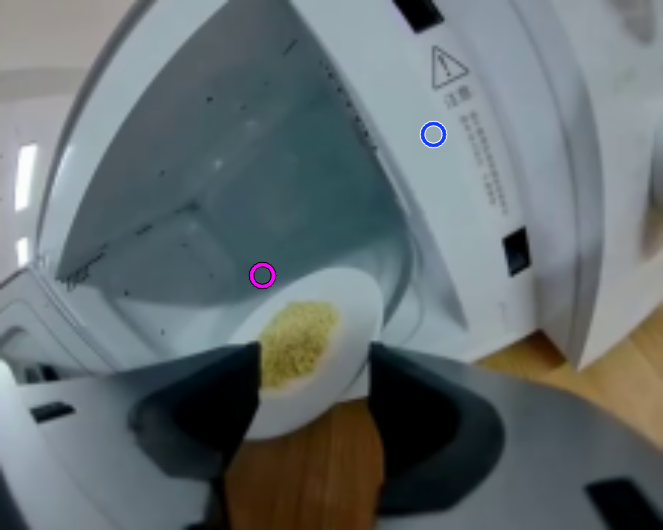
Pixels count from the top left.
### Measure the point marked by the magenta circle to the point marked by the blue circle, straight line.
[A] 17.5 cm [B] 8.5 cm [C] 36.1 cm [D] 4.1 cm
C

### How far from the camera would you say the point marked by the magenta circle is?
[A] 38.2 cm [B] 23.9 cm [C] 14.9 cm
A

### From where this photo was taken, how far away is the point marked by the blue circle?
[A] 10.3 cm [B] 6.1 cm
B

